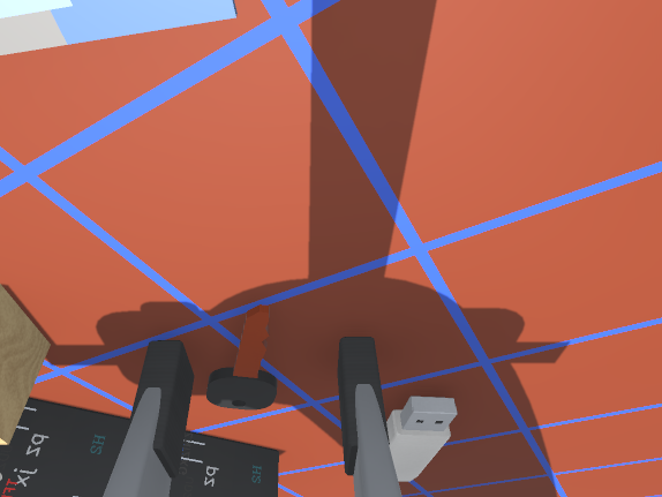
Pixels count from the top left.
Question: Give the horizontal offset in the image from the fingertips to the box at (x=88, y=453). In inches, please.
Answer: 2.0 in to the left

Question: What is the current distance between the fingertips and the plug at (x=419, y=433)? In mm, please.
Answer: around 53 mm

